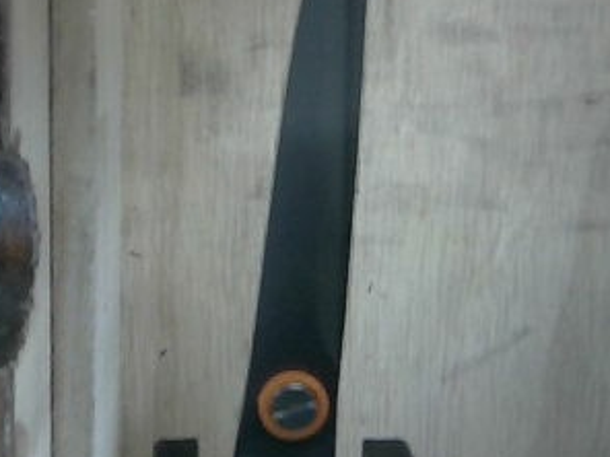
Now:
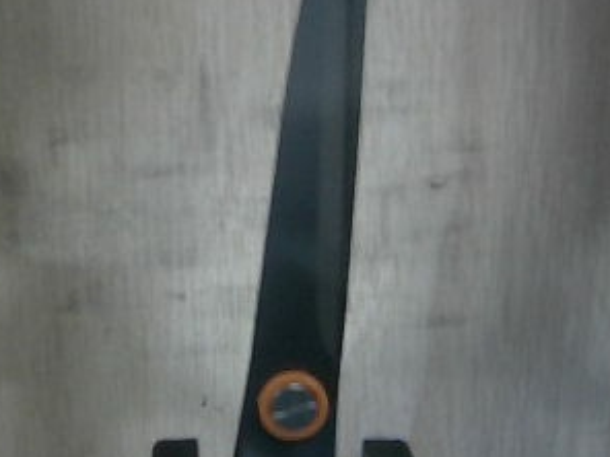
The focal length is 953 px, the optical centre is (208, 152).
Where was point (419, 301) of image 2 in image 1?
[569, 206]
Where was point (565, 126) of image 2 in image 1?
out of view
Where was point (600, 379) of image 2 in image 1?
out of view
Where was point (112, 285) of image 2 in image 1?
hidden
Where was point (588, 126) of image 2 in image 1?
out of view
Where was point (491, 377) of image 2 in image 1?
out of view
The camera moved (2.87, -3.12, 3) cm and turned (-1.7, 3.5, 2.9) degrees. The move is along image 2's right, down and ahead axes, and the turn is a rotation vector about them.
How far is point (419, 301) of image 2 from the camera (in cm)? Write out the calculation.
Same point in image 1: (569, 206)
Lens distortion: small
Corrected for the turn = (569, 206) rotated by (1.7, -3.5, -2.9) degrees = (505, 160)
Shift in y = 160 - 301 = -141 px
Pixels from centre = 160 - 152 = 8 px
Depth = (focal length * move down - pixels from centre * move ahead) / shift = (953 * (-3.12) - 8 * 3) / (-141) = (-2973.36 - 24) / (-141) = -2997.36 / (-141) = 21.3 cm
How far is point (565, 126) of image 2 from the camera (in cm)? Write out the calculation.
Same point in image 1: out of view, so can't triangulate
Depth by eye ≈ 20.6 cm
